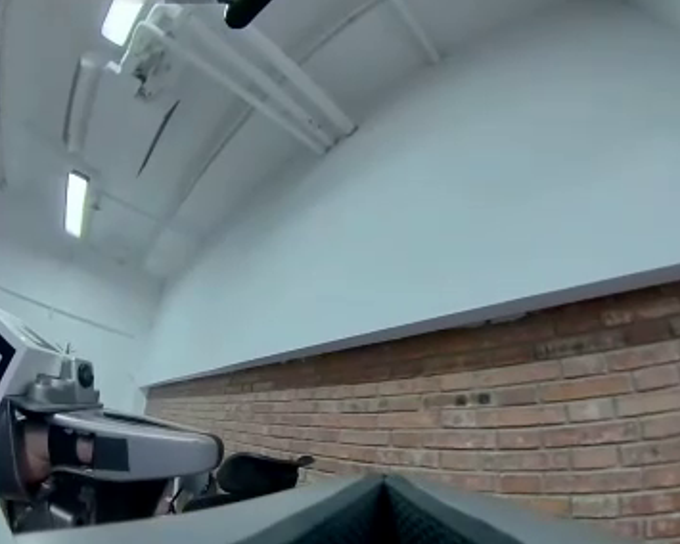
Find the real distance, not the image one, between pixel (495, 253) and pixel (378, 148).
0.96 m
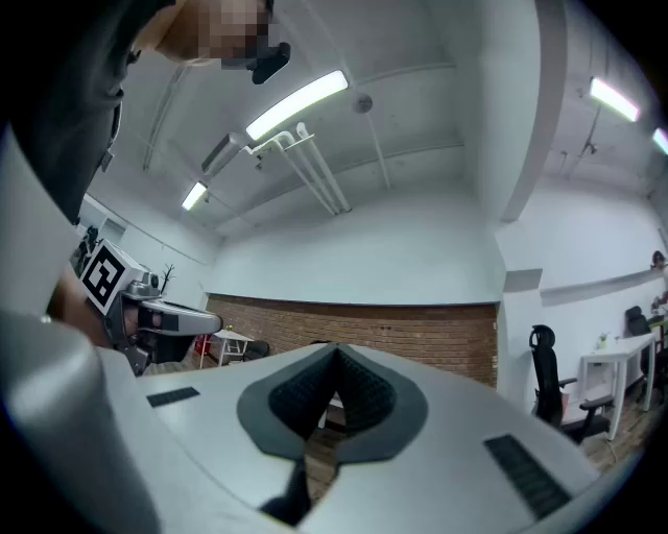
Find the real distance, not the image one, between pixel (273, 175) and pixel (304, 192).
0.55 m
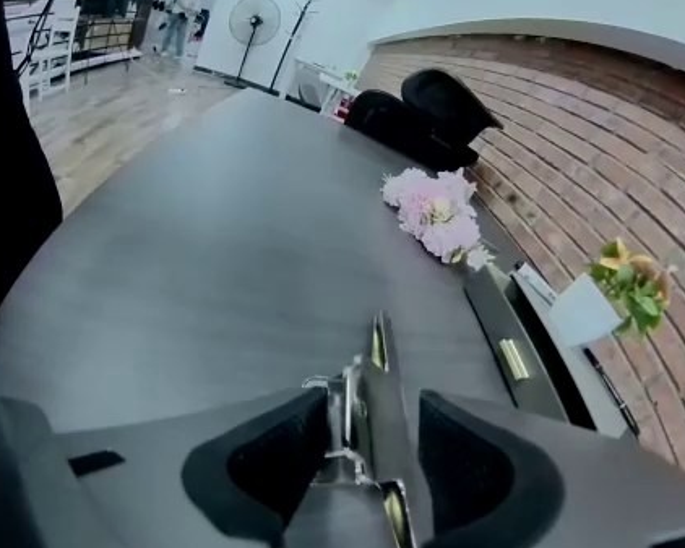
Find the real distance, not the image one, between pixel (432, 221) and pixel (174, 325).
0.29 m
